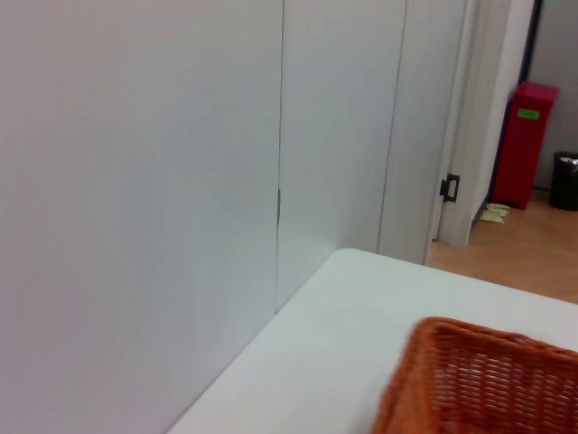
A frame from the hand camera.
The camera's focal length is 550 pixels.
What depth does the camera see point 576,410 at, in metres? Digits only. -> 0.52
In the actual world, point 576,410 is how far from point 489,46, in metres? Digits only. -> 2.10
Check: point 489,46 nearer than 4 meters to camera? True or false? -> true
